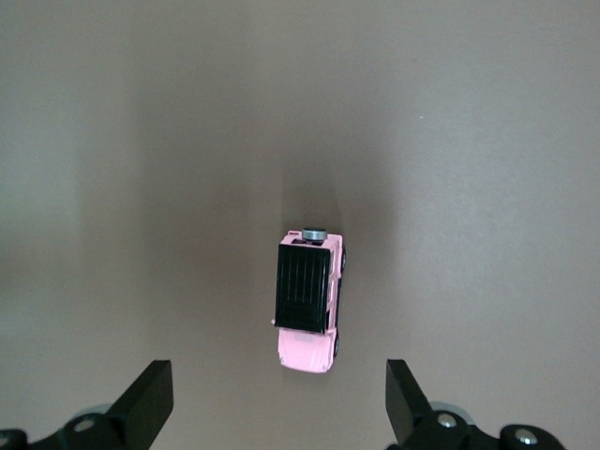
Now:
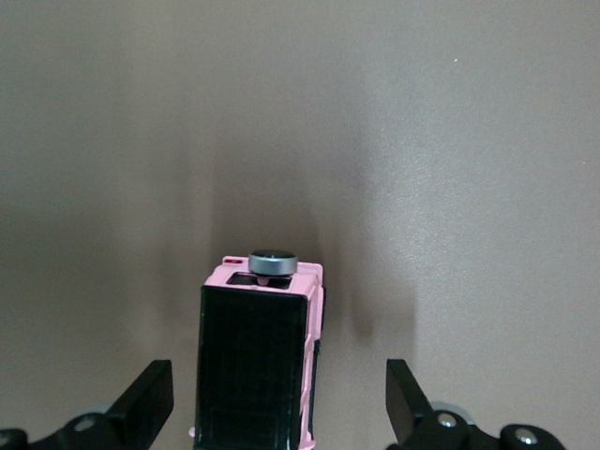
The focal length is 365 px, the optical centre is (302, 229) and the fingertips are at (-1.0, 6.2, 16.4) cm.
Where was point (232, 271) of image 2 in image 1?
[293, 238]
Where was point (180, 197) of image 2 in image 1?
[265, 197]
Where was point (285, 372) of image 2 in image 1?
[319, 286]
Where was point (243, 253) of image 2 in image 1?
[299, 229]
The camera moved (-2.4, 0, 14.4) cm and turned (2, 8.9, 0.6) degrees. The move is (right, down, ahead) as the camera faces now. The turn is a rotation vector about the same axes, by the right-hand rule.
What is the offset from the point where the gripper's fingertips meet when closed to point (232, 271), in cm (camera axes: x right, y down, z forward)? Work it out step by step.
In image 1: (293, 238)
Lens distortion: small
Without the rotation = (293, 238) rotated by (-2, -8.9, -0.6) degrees = (236, 251)
Shift in y = 251 - 271 = -20 px
Pixels from centre = 251 - 229 = 22 px
Depth = (focal length × move down - pixels from centre × move ahead) / shift = (365 × 0 - 22 × 14.4) / (-20) = (0 - 316.8) / (-20) = -316.8 / (-20) = 15.8 cm
Right of the camera = (x - centre x) × depth / focal length = (232 - 302) × 15.8 / 365 = -3.0 cm
Down from the camera = (y - centre y) × depth / focal length = (271 - 229) × 15.8 / 365 = 1.8 cm
From the fingertips = (right, down, depth) - fingertips = (-3.0, 1.8, 15.8) - (-1.0, 6.2, 16.4) = (-2.0, -4.4, -0.6) cm
Between the fingers? no
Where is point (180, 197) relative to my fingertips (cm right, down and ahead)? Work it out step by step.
In image 1: (265, 197)
Lens distortion: small
Without the rotation = (265, 197) rotated by (-2, -8.9, -0.6) degrees = (206, 210)
Shift in x = 206 - 180 = 26 px
Pixels from centre = 206 - 302 = -96 px
Depth = (focal length × move right - pixels from centre × move ahead) / shift = (365 × (-2.4) - (-96) × 14.4) / 26 = (-876 - (-1382.4)) / 26 = 506.4 / 26 = 19.5 cm
Right of the camera = (x - centre x) × depth / focal length = (180 - 302) × 19.5 / 365 = -6.5 cm
Down from the camera = (y - centre y) × depth / focal length = (197 - 229) × 19.5 / 365 = -1.7 cm
From the fingertips = (right, down, depth) - fingertips = (-6.5, -1.7, 19.5) - (-1.0, 6.2, 16.4) = (-5.5, -7.9, 3.1) cm
Between the fingers? no
